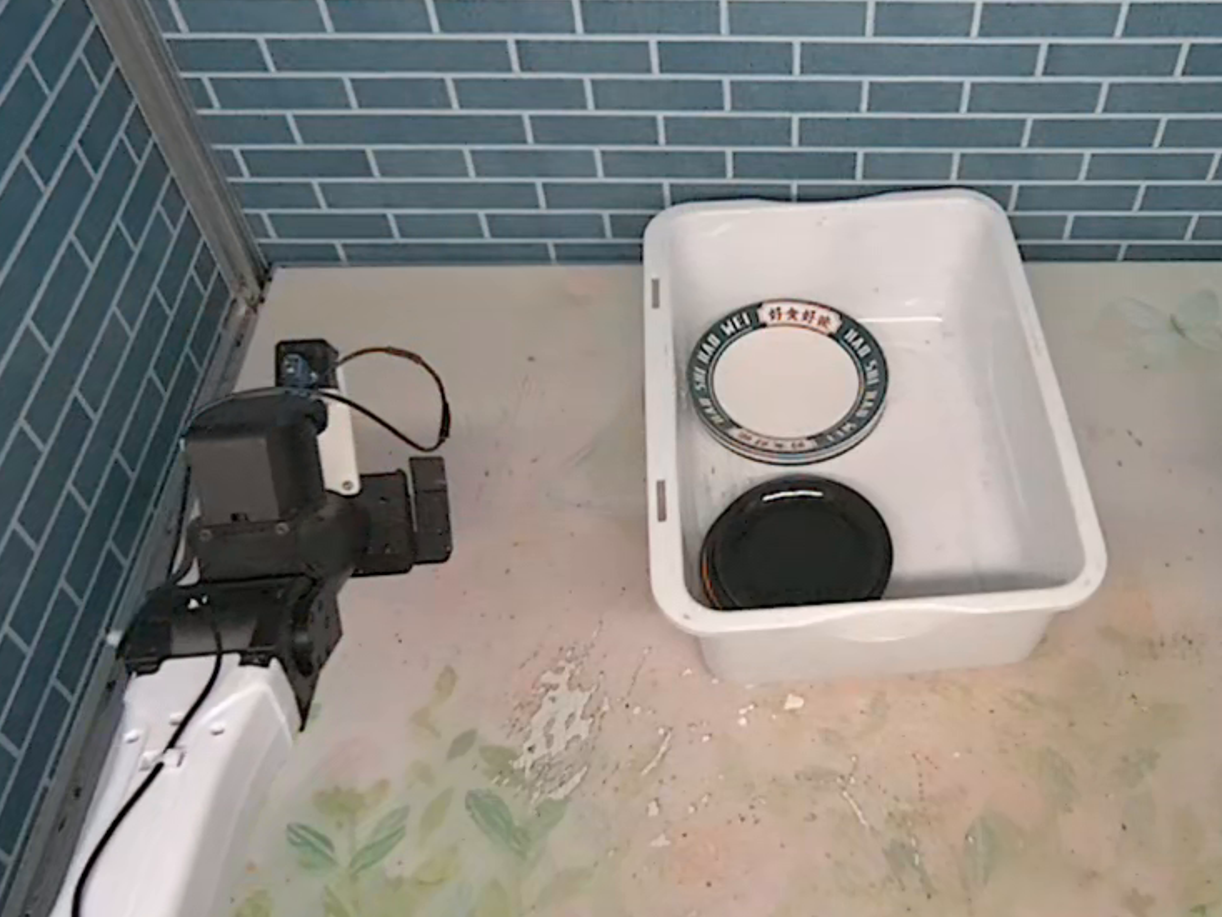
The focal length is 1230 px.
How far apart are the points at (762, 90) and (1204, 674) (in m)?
0.619
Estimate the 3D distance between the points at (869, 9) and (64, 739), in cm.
87.7
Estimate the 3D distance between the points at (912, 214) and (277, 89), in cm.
58.6
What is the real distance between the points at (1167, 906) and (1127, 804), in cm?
7.3
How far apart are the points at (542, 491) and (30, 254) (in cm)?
42.7
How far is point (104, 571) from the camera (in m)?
1.025
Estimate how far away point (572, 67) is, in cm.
108.7
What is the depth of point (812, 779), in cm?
90.4
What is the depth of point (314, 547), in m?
0.661
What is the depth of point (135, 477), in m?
1.068
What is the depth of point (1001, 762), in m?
0.917
